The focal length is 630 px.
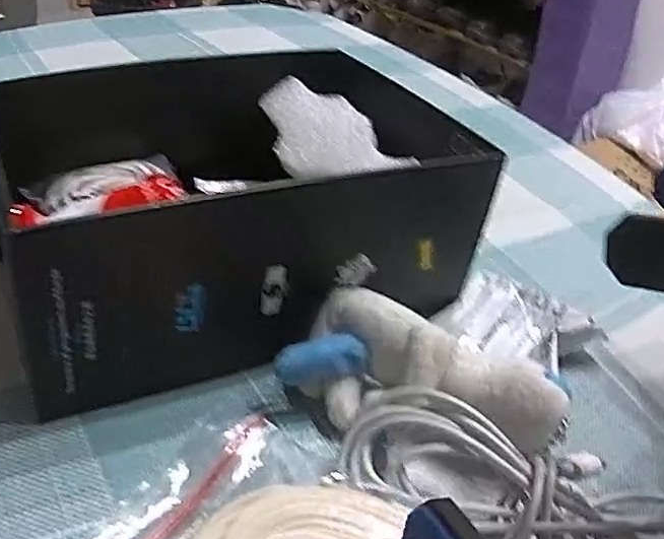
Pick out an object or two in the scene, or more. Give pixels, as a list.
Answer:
- clear zip bag (178,511)

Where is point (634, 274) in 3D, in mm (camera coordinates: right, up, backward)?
(84, 0, -157)

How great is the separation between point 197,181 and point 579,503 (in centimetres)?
21.4

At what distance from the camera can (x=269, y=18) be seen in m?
0.624

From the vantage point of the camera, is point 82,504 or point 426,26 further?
point 426,26

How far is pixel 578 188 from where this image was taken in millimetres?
406

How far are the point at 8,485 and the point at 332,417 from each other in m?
0.104

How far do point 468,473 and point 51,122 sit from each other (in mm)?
211

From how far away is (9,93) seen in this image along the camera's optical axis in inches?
8.66

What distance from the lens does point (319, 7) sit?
2.085 meters

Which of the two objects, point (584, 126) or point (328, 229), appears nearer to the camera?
point (328, 229)

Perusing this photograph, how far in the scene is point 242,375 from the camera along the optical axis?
21.5 cm

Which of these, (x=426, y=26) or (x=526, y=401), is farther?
(x=426, y=26)

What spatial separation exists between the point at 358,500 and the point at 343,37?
527 millimetres

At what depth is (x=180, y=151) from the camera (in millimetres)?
282

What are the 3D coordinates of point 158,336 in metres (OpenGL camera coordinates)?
(-0.052, -0.020, -0.184)

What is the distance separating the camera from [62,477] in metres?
0.165

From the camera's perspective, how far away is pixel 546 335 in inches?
9.56
